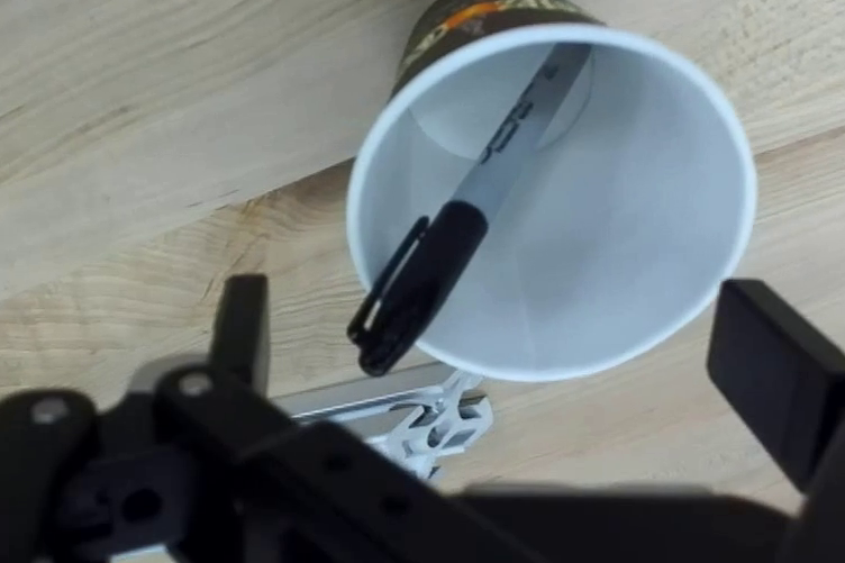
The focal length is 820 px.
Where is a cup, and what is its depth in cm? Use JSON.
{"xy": [619, 230], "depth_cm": 22.5}
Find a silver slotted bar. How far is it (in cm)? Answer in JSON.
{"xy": [415, 410], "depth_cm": 31.8}
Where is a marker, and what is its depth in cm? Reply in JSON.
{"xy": [419, 275], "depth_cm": 19.2}
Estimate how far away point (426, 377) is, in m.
0.332
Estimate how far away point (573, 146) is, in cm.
26.6
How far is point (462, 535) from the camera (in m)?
0.078
